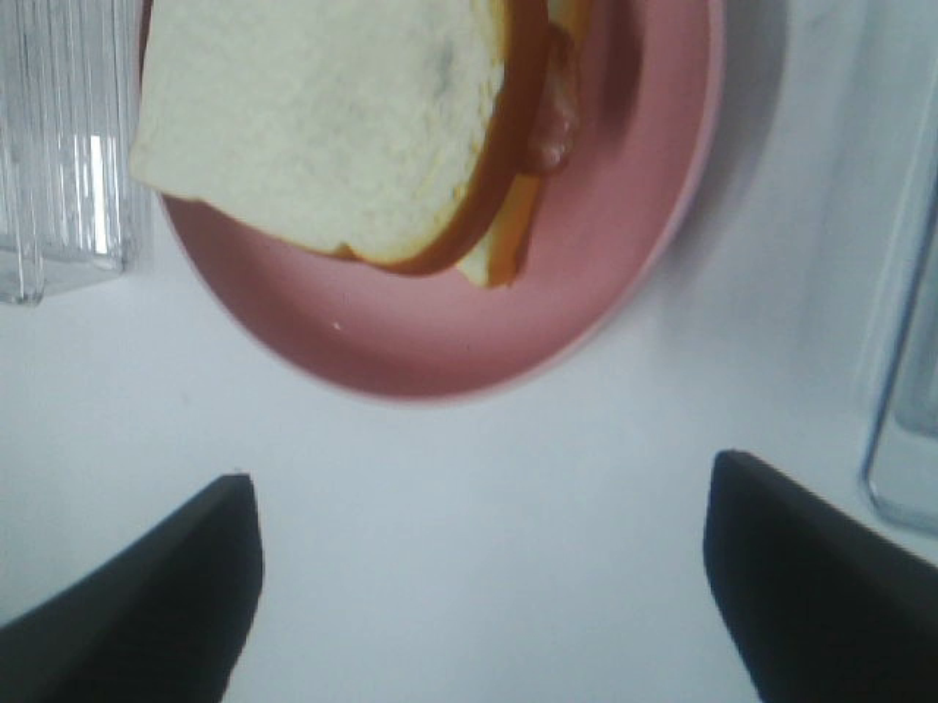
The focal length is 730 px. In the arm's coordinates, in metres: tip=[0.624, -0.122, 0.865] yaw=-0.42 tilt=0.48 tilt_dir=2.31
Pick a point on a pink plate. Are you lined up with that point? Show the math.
Pink plate: at (375, 333)
Going straight down, the gripper lands at: (633, 361)
Gap right in the picture ~ -0.091 m
Gap up in the picture ~ 0.002 m
Picture right, in the arm's axes = (cos(yaw), sin(yaw)) = (cos(-0.42), sin(-0.42)) = (0.913, -0.408)
Picture up, in the arm's axes = (-sin(yaw), cos(yaw)) = (0.408, 0.913)
Move = gap right * picture right + gap up * picture up = -0.091 * (0.913, -0.408) + 0.002 * (0.408, 0.913) = (-0.082, 0.039) m
Goal = tip + move = (0.624, -0.122) + (-0.082, 0.039) = (0.542, -0.083) m
Distance to move = sqrt((-0.082)**2 + 0.039**2) = 0.091 m
Lined up (within 0.02 m)? 0.091 >= 0.02, so no
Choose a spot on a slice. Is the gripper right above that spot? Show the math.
Slice: at (353, 128)
Going straight down, the gripper lands at: (633, 361)
Gap right in the picture ~ -0.064 m
Gap up in the picture ~ 0.069 m
Picture right, in the arm's axes = (cos(yaw), sin(yaw)) = (cos(-0.42), sin(-0.42)) = (0.913, -0.408)
Picture up, in the arm's axes = (-sin(yaw), cos(yaw)) = (0.408, 0.913)
Move = gap right * picture right + gap up * picture up = -0.064 * (0.913, -0.408) + 0.069 * (0.408, 0.913) = (-0.030, 0.089) m
Goal = tip + move = (0.624, -0.122) + (-0.030, 0.089) = (0.594, -0.033) m
Distance to move = sqrt((-0.030)**2 + 0.089**2) = 0.094 m
Lined up (within 0.02 m)? 0.094 >= 0.02, so no
